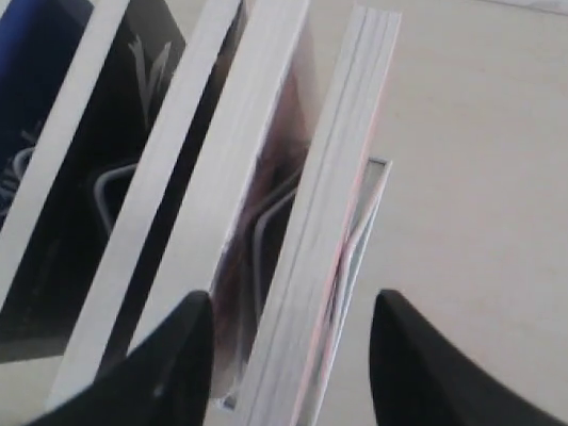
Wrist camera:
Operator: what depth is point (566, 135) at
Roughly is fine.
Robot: approximately 36 cm
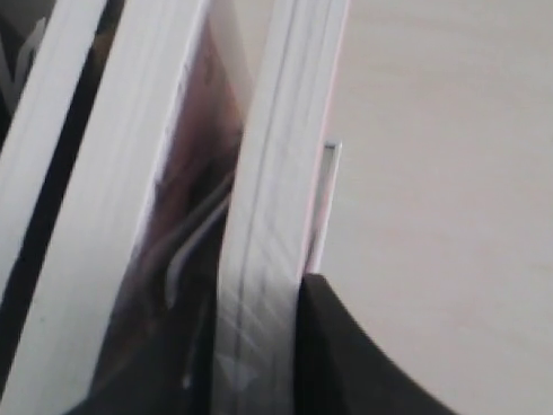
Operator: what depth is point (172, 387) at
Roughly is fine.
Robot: approximately 8 cm
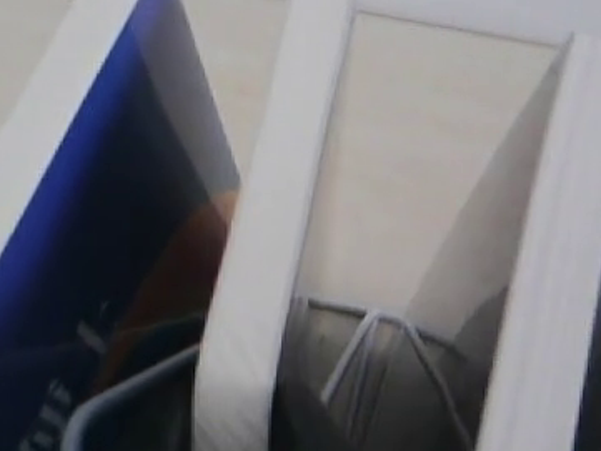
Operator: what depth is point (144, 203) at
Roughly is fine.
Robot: approximately 17 cm
